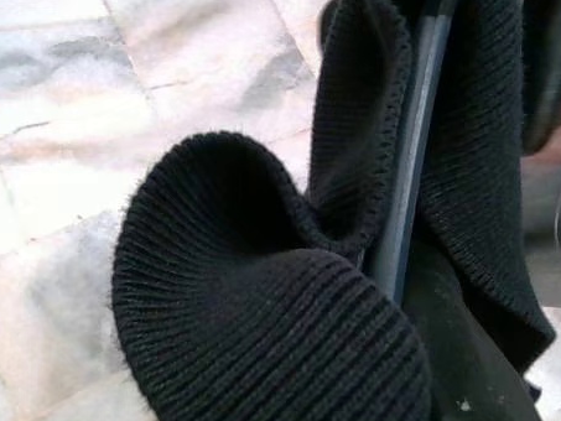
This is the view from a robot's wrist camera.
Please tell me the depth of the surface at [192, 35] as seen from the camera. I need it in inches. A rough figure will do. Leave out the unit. 40
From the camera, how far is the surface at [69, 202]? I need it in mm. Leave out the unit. 850
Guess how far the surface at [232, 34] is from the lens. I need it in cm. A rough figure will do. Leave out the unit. 104
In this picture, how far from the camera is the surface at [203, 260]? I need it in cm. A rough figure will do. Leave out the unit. 7
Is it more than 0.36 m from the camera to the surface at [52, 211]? Yep.
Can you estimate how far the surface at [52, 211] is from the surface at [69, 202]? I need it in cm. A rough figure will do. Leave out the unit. 3
